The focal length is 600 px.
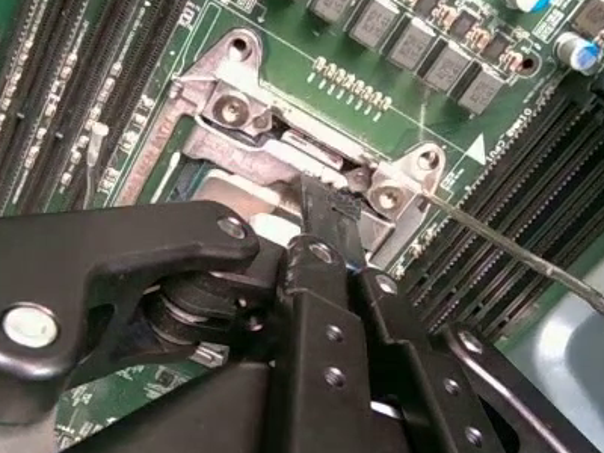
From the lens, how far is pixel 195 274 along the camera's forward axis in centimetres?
10.6

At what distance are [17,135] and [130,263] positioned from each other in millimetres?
80

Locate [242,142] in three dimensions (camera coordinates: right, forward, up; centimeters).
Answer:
(-1.5, 14.7, 2.1)

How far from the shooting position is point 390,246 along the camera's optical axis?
17.0cm

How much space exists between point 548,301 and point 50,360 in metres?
0.156

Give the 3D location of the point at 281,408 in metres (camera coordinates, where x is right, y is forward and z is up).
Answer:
(-0.003, 0.074, -0.023)

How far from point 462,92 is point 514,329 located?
81 millimetres

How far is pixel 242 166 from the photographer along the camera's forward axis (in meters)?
0.149

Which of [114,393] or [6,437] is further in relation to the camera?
[114,393]

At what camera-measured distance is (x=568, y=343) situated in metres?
0.180

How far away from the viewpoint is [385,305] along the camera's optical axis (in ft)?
0.388

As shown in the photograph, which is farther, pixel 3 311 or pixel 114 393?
pixel 114 393

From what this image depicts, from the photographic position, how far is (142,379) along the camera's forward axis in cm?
19.2

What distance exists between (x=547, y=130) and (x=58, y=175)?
126 mm

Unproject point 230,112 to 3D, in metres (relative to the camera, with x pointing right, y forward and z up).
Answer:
(-0.017, 0.144, 0.027)

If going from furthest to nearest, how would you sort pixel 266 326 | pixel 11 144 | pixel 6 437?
pixel 11 144
pixel 266 326
pixel 6 437

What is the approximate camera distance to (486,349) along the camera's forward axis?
0.122 meters

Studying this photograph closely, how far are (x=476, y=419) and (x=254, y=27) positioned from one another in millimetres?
98

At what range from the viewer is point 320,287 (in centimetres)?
10.9

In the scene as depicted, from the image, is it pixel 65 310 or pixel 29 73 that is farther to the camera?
pixel 29 73

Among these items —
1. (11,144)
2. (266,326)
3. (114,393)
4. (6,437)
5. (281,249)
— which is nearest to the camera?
(6,437)

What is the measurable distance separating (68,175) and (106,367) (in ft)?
0.239

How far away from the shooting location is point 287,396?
76 mm
